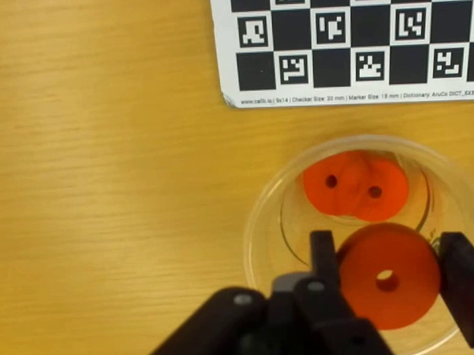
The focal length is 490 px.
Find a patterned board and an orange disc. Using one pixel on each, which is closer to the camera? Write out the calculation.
Patterned board: pixel (349, 26), depth ≈ 25.1 cm
Orange disc: pixel (388, 261), depth ≈ 16.5 cm
Depths: 16.5 < 25.1
Answer: orange disc
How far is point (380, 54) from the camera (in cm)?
25.6
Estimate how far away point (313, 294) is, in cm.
12.3
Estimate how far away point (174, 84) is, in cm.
27.6
